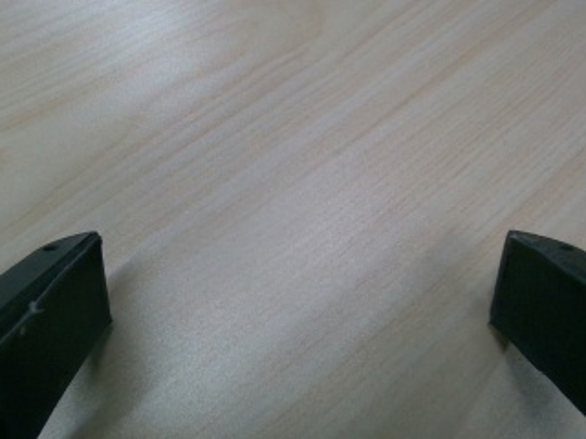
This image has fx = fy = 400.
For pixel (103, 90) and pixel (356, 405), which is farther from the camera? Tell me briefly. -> Comparing pixel (103, 90) with pixel (356, 405), the object at greater depth is pixel (103, 90).
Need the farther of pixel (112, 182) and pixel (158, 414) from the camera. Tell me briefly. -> In this photo, of pixel (112, 182) and pixel (158, 414), the more distant one is pixel (112, 182).
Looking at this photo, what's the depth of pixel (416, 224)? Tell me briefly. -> Pixel (416, 224) has a depth from the camera of 11.7 cm.
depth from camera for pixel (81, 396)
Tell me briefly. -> The camera sees pixel (81, 396) at a depth of 9.0 cm.
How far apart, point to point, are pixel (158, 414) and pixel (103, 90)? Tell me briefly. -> The 3D distance between pixel (158, 414) and pixel (103, 90) comes to 10.2 cm.
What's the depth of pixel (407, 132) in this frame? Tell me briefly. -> Pixel (407, 132) appears at a camera distance of 13.0 cm.
